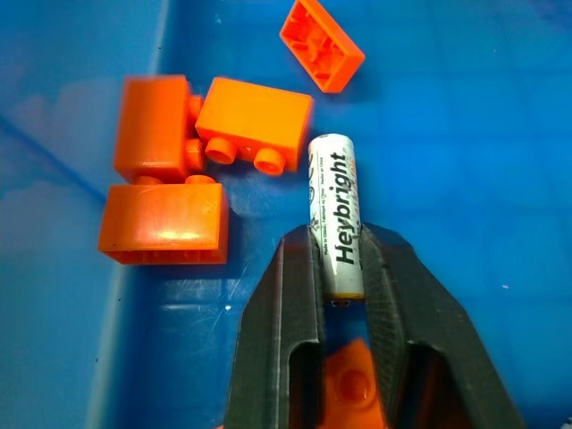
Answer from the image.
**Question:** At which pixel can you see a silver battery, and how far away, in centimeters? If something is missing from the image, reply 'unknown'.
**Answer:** (x=336, y=206), 9.4 centimeters

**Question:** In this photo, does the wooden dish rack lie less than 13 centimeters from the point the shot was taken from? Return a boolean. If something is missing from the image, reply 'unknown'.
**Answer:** unknown

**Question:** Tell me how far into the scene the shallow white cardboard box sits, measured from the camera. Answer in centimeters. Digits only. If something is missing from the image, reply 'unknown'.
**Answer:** unknown

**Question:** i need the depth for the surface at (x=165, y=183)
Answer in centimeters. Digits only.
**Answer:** 10.2

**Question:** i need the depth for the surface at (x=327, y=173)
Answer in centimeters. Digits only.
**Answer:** 9.9

